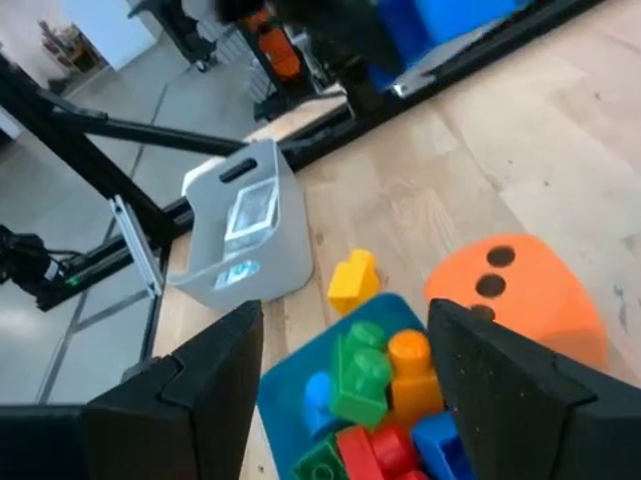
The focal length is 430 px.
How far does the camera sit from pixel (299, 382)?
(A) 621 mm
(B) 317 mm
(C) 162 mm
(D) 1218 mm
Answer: (B) 317 mm
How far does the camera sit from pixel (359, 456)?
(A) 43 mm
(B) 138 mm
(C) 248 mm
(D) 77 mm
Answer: (C) 248 mm
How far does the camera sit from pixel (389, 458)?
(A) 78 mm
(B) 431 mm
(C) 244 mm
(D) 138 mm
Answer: (C) 244 mm
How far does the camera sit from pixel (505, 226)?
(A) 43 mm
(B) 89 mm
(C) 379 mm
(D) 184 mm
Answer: (C) 379 mm
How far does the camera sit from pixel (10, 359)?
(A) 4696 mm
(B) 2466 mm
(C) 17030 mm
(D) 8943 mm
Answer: (B) 2466 mm
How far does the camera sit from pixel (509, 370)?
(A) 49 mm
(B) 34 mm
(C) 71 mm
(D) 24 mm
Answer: (C) 71 mm
